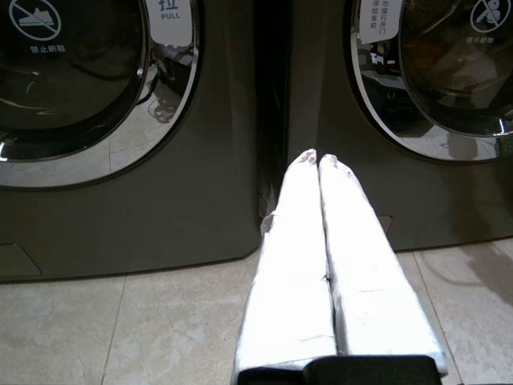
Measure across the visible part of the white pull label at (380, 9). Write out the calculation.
True span ≈ 5.5 cm
Endpoints: (360, 6), (400, 13)
Apparent span = √((400 − 360)² + (13 − 6)²) = 41 px
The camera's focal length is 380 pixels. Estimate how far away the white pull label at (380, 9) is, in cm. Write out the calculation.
Distance from the camera = focal length × true span / apparent span = 380 × 5.5 / 41 = 51.0 cm
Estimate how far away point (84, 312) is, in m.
0.806
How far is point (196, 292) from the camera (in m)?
0.844
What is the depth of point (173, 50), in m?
0.516
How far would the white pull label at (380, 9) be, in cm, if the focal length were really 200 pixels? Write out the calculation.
Distance from the camera = focal length × true span / apparent span = 200 × 5.5 / 41 = 26.8 cm
